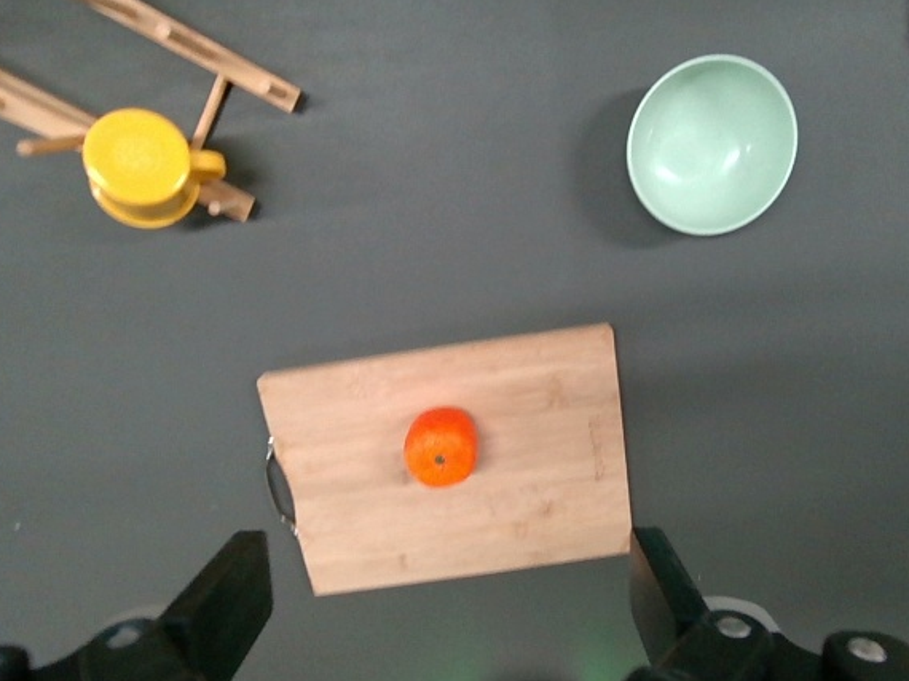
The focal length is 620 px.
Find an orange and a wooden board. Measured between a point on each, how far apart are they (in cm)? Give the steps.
Orange: pixel (442, 444), depth ≈ 53.0 cm
Wooden board: pixel (544, 496), depth ≈ 60.7 cm
Difference in the image plane ≈ 11.5 cm
Depth difference = 60.7 - 53.0 = 7.7 cm
Total distance = √(difference in the image plane² + depth difference²) = √(11.5² + 7.7²) = 13.8 cm
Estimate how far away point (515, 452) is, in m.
0.59
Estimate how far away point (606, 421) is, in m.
0.59
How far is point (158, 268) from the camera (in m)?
0.55
